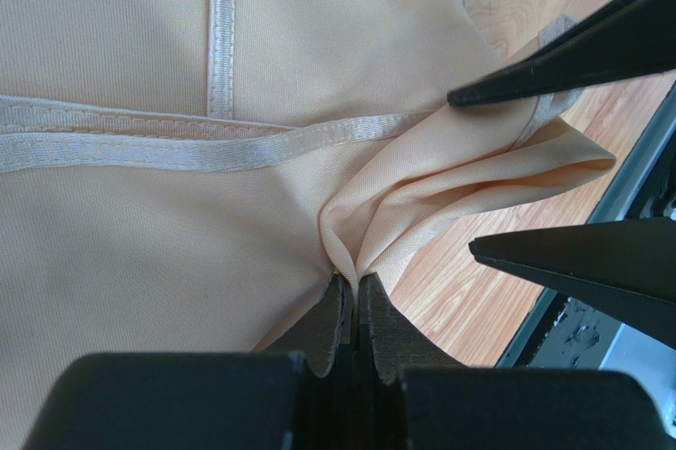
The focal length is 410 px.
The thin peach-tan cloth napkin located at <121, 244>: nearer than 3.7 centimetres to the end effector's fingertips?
No

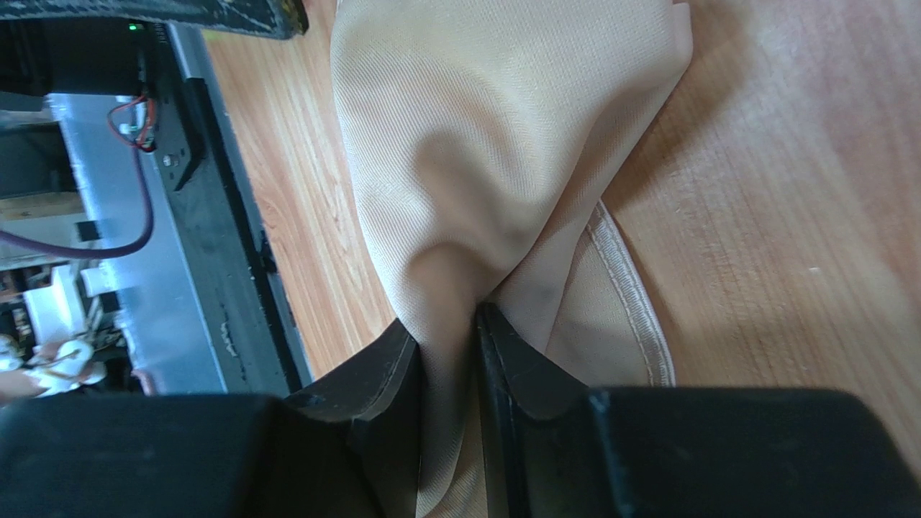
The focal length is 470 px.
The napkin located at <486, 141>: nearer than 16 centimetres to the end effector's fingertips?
Yes

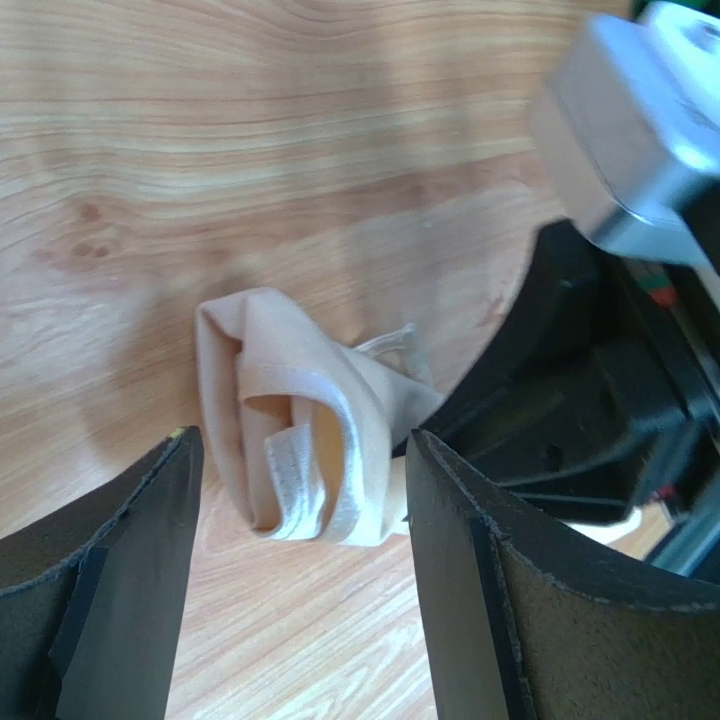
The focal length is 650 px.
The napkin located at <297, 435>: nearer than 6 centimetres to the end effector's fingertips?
Yes

